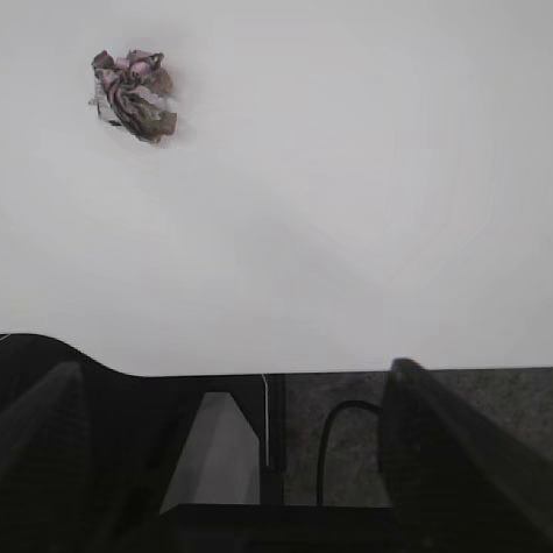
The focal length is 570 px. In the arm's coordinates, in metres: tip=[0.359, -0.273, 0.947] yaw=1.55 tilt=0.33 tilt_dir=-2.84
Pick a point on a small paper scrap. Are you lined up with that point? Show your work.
Small paper scrap: pixel (132, 84)
Going straight down, the gripper lands at: (260, 269)
Gap right in the picture ≈ -0.059 m
Gap up in the picture ≈ 0.088 m
Picture right, in the arm's axes = (cos(yaw), sin(yaw)) = (cos(1.55), sin(1.55)) = (0.021, 1.000)
Picture up, in the arm's axes = (-sin(yaw), cos(yaw)) = (-1.000, 0.021)
Move = gap right * picture right + gap up * picture up = -0.059 * (0.021, 1.000) + 0.088 * (-1.000, 0.021) = (-0.089, -0.057) m
New position = tip + move = (0.359, -0.273) + (-0.089, -0.057) = (0.270, -0.330) m
Length of the move = sqrt((-0.089)^2 + (-0.057)^2) = 0.106 m
Lined up (within 0.02 m)? 0.106 >= 0.02, so no
